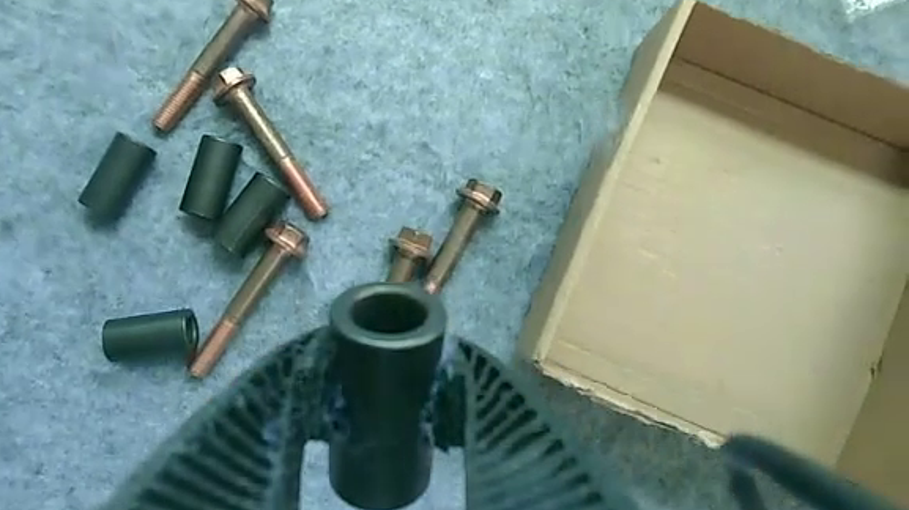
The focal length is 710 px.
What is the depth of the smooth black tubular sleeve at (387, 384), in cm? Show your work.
Physical size ≈ 3.8 cm
Opposite edges: (387, 284), (387, 509)
Size in the image = 509 - 284 = 225 px
Distance = focal length · physical size / size in the image = 710 · 3.8 / 225 = 12.0 cm
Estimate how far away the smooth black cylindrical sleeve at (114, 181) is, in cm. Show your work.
Physical size ≈ 3.6 cm
Opposite edges: (94, 216), (138, 141)
Size in the image = √((138 - 94)² + (216 - 141)²) = 87 px
Distance = focal length · physical size / size in the image = 710 · 3.6 / 87 = 29.4 cm
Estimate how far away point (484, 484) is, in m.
0.09
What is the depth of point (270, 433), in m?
0.10
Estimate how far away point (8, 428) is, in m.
0.30
